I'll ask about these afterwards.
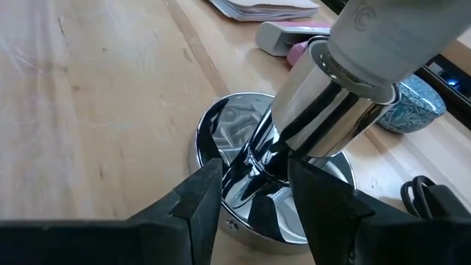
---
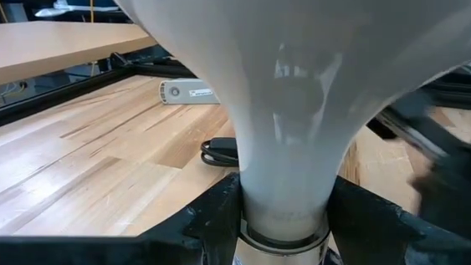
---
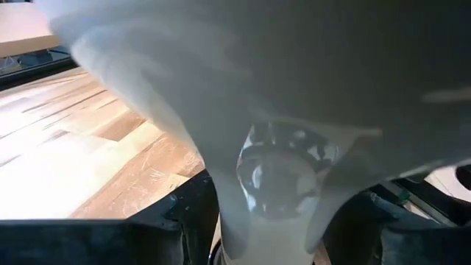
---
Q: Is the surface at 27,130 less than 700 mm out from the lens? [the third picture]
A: Yes
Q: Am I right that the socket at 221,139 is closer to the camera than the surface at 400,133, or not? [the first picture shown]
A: Yes
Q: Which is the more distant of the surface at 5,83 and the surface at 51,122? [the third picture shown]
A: surface at 5,83
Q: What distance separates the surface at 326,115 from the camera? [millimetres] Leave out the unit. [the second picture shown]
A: 65
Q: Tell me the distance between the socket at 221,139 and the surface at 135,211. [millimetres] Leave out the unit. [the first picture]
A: 57
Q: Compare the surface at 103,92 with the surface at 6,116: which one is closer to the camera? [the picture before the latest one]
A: surface at 6,116
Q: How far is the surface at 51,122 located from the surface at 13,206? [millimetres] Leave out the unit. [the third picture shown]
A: 162
